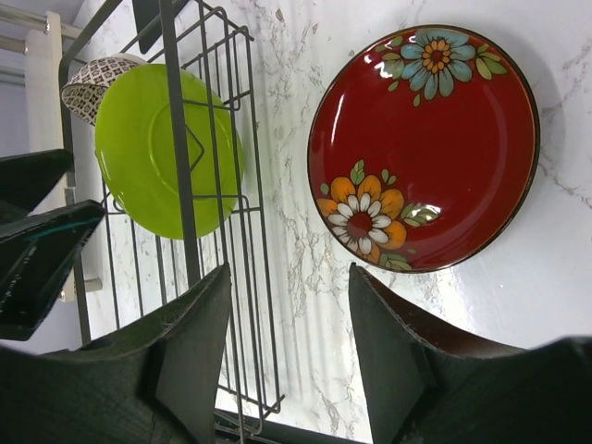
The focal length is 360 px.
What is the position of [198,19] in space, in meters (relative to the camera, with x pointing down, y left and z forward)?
(-0.236, 0.111, 0.417)

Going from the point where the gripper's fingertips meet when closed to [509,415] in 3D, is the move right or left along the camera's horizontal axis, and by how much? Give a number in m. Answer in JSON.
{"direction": "right", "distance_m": 0.028}

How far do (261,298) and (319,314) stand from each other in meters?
0.077

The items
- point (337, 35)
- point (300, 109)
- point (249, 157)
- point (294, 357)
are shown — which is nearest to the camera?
point (337, 35)

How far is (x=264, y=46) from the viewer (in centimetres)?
34.6

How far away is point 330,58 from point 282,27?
0.069 meters

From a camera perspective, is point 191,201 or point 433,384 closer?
point 433,384

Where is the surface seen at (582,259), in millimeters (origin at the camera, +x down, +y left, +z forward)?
(20, -155, 193)

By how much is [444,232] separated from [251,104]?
226 mm

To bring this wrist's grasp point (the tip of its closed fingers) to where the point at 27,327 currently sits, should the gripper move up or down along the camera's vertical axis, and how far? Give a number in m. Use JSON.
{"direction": "down", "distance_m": 0.039}

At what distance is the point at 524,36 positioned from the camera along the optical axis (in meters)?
0.203

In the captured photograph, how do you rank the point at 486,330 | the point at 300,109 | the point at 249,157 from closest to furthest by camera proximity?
the point at 486,330 → the point at 300,109 → the point at 249,157

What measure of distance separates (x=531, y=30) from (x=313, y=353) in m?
0.287

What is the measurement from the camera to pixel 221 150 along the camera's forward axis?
329 mm

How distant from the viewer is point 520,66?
0.675ft

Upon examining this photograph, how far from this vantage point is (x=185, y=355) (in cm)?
8.5

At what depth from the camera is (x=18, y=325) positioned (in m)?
0.201

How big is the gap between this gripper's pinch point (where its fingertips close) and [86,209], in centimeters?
13.8

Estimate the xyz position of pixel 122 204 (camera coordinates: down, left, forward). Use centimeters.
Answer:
(-1.3, 12.6, 26.4)

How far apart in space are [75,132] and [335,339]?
69.1 cm

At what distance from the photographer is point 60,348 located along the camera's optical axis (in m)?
0.788

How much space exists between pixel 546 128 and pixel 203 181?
0.799 ft

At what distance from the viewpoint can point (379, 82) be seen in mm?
255

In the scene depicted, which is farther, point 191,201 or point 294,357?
point 294,357

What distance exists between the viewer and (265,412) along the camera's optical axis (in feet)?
1.236

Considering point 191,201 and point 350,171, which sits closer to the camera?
point 191,201

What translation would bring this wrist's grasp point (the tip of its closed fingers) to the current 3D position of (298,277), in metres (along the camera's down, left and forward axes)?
(0.030, -0.006, 0.188)
